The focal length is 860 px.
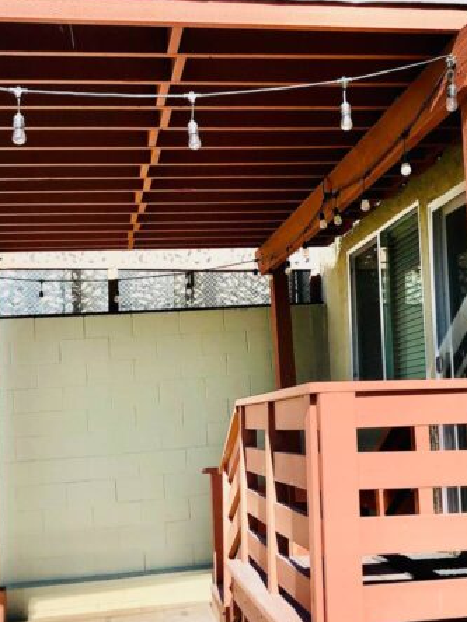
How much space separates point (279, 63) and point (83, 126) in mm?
1064

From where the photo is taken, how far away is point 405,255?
18.2ft

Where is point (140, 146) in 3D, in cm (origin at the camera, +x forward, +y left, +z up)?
(455, 49, 87)

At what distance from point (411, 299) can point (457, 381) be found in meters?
2.53

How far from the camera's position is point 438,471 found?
9.51ft

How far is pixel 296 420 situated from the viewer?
326 cm

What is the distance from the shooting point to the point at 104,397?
7362 mm

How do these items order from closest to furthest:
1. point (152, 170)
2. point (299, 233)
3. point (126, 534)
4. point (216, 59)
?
1. point (216, 59)
2. point (152, 170)
3. point (299, 233)
4. point (126, 534)

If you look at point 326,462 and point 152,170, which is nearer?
point 326,462

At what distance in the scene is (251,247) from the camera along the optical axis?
24.2 ft

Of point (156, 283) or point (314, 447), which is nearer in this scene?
point (314, 447)

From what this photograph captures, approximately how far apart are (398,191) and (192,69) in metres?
2.26

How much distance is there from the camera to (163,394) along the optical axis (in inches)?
293

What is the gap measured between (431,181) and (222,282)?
10.4ft

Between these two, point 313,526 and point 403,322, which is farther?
point 403,322

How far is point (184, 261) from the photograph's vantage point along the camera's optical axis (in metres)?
10.3

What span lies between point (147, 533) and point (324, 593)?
470cm

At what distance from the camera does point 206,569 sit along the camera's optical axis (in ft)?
23.6

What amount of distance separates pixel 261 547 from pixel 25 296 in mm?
4181

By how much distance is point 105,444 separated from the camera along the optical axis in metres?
7.31

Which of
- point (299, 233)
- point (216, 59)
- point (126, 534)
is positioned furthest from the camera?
point (126, 534)

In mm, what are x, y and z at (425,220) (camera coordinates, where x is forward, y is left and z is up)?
(5075, -1152, 542)

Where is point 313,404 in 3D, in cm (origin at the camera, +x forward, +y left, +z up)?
(289, -27, -32)
